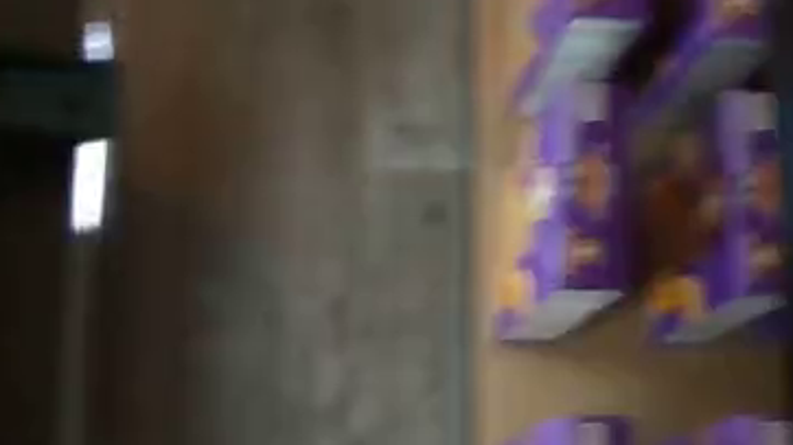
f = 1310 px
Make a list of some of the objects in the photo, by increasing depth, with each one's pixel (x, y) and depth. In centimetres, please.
- purple snack box: [572, 266]; 81.1 cm
- purple snack box: [734, 279]; 84.2 cm

